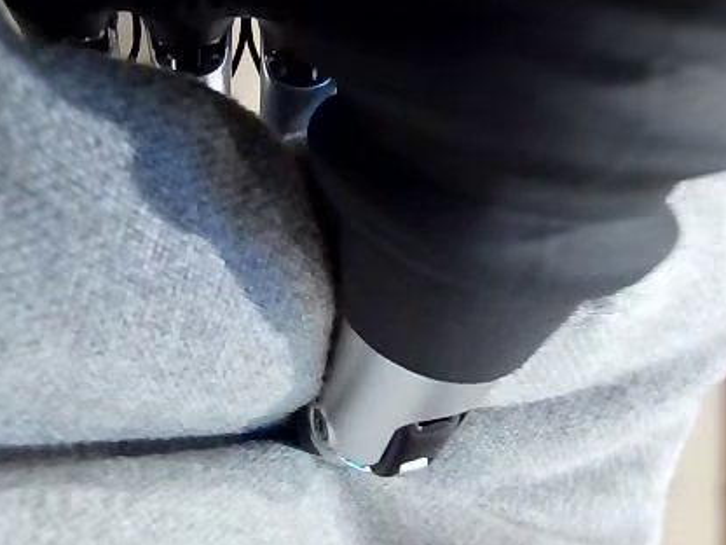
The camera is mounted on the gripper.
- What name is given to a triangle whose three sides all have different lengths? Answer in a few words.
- A scalene triangle
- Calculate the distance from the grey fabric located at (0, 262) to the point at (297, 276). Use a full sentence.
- Going straight from the grey fabric located at (0, 262) to the point at (297, 276) covers 3.6 centimeters.
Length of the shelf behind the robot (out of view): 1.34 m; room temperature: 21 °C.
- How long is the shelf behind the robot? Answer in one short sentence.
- The shelf behind the robot is 1.34 m long.
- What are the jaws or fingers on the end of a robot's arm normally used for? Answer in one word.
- Gripping
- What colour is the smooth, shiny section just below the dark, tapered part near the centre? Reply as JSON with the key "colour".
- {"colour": "silver"}
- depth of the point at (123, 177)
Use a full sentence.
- The distance from the camera to the point at (123, 177) is 6.3 centimeters.
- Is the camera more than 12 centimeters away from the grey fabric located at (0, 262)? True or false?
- false
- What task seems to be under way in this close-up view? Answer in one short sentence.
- A robot seems to be handling a piece of soft cloth.
